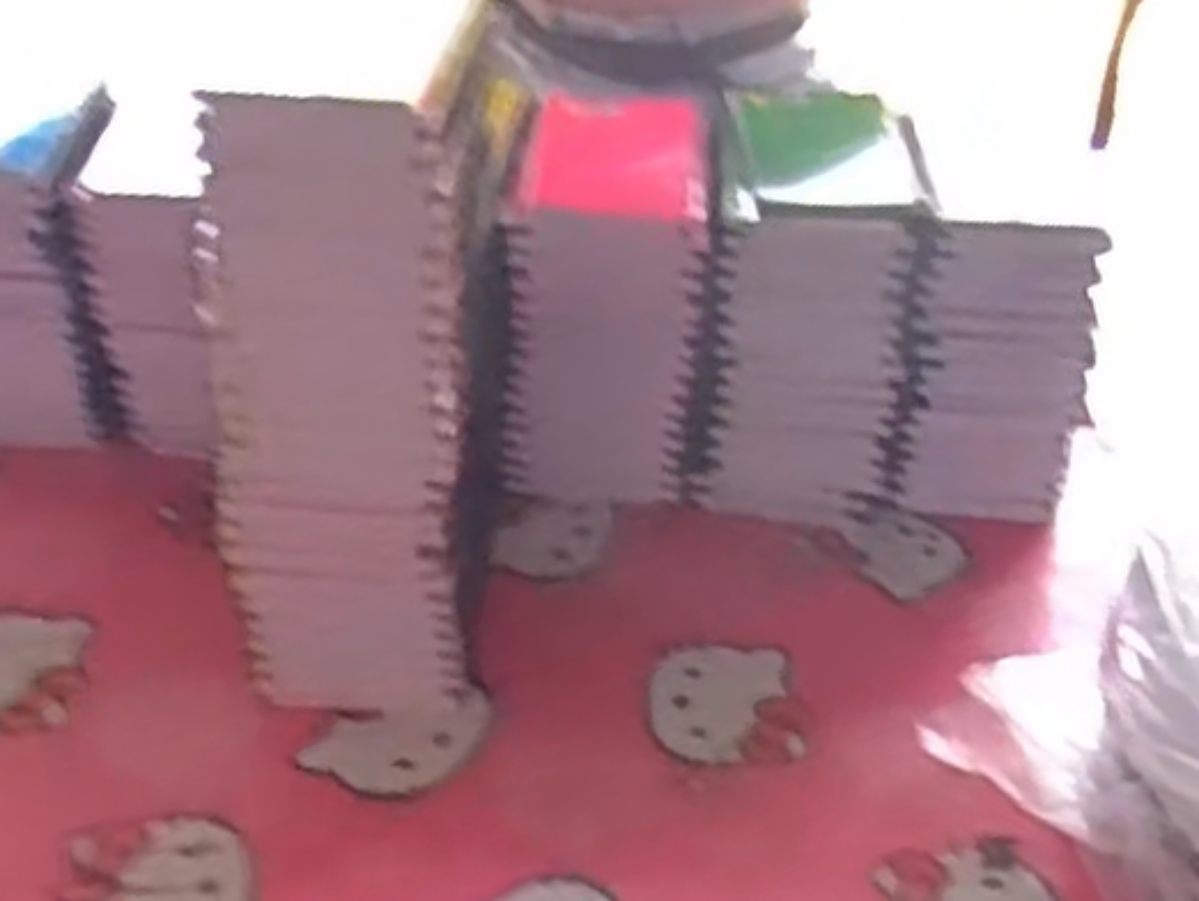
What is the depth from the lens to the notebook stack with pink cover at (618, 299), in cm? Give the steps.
Opposite edges: (605, 100), (600, 503)
True span across the line of sight ≈ 20.7 cm
Span in the image = √((605 − 600)² + (503 − 100)²) = 403 px
Focal length ≈ 1660 px
Distance from the camera = focal length × true span / span in the image = 1660 × 20.7 / 403 = 85.3 cm
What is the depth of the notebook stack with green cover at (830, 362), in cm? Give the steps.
Opposite edges: (838, 91), (803, 515)
True span across the line of sight ≈ 22.2 cm
Span in the image = √((838 − 803)² + (515 − 91)²) = 425 px
Distance from the camera = focal length × true span / span in the image = 1660 × 22.2 / 425 = 86.7 cm
